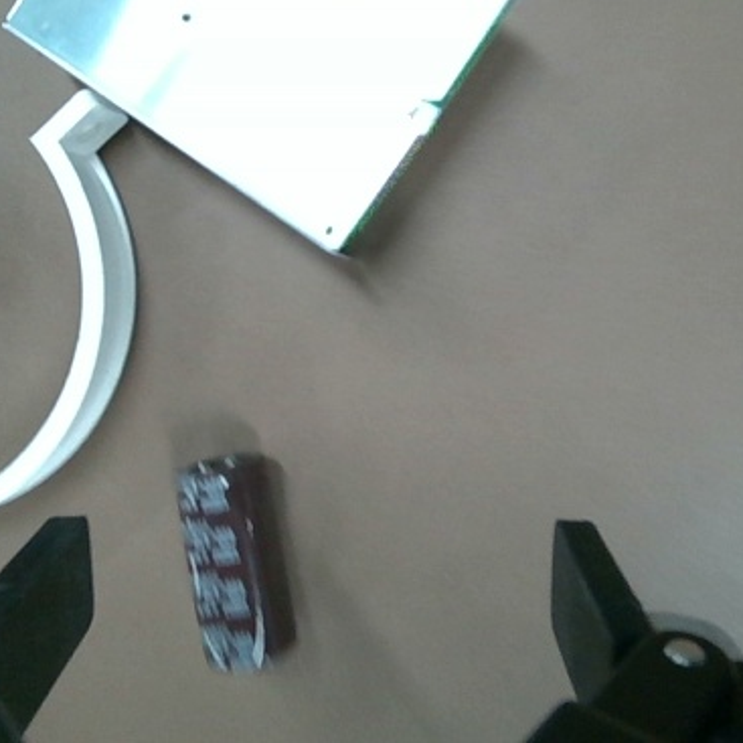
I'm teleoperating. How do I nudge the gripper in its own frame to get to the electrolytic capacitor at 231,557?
left by 3.3 centimetres, down by 3.6 centimetres and forward by 7.7 centimetres
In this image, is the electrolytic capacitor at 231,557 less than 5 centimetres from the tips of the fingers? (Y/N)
N
